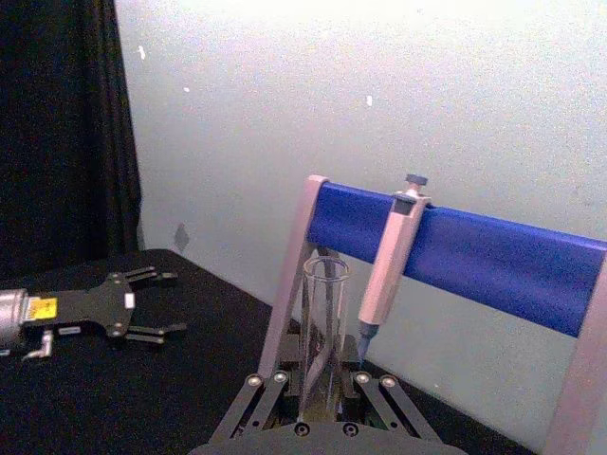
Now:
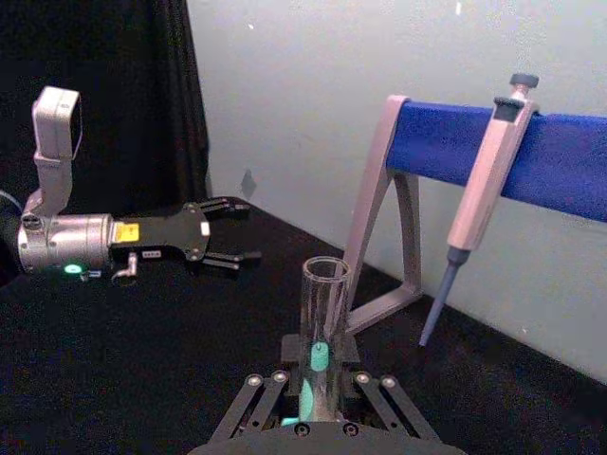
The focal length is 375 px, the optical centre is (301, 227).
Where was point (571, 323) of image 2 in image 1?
[473, 380]
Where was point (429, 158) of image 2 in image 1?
[344, 236]
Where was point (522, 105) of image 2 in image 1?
[415, 201]
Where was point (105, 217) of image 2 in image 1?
[19, 293]
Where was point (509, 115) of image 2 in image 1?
[405, 209]
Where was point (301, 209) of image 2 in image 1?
[233, 266]
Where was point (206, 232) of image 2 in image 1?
[130, 304]
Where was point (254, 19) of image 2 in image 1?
[190, 83]
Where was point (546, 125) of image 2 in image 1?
[437, 217]
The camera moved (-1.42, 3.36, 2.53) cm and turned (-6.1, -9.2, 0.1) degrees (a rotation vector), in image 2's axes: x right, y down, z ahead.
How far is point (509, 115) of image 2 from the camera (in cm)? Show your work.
In image 1: (405, 209)
Lens distortion: small
Corrected for the turn = (405, 209) rotated by (6.1, 9.2, -0.1) degrees = (475, 166)
Shift in y = 166 - 115 = 51 px
Pixels from centre = 166 - 227 = -61 px
Depth = (focal length * move down - pixels from centre * move ahead) / shift = (375 * 3.36 - (-61) * 2.53) / 51 = (1260 - (-154.33)) / 51 = 1414.33 / 51 = 27.7 cm
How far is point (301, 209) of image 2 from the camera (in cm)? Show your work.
In image 1: (233, 266)
Lens distortion: small
Corrected for the turn = (233, 266) rotated by (6.1, 9.2, -0.1) degrees = (294, 226)
Shift in y = 226 - 209 = 17 px
Pixels from centre = 226 - 227 = -1 px
Depth = (focal length * move down - pixels from centre * move ahead) / shift = (375 * 3.36 - (-1) * 2.53) / 17 = (1260 - (-2.53)) / 17 = 1262.53 / 17 = 74.3 cm
